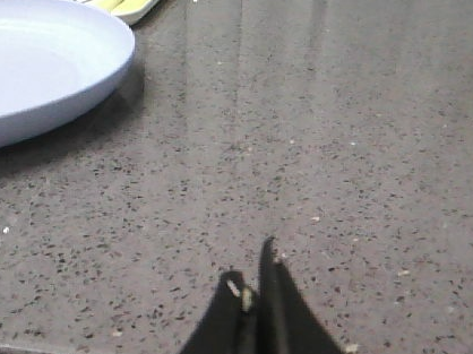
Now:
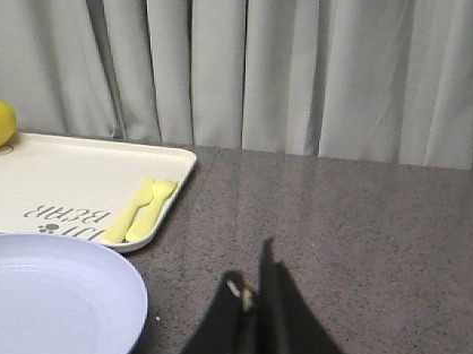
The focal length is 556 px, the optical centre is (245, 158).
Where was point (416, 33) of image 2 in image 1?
out of view
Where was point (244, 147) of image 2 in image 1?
out of view
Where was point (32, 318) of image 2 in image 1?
[1, 72]
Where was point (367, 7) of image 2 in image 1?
out of view
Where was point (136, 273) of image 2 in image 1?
[122, 24]
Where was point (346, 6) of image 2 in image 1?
out of view
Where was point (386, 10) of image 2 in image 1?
out of view
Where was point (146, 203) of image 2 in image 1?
out of view
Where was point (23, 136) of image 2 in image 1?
out of view
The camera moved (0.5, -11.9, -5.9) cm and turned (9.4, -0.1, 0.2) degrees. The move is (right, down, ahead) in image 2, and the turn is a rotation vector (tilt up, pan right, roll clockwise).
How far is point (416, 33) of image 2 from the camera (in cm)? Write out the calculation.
Same point in image 1: out of view, so can't triangulate
Depth ≈ 73.6 cm
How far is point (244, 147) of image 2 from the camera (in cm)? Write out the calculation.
Same point in image 1: out of view, so can't triangulate
Depth ≈ 81.5 cm
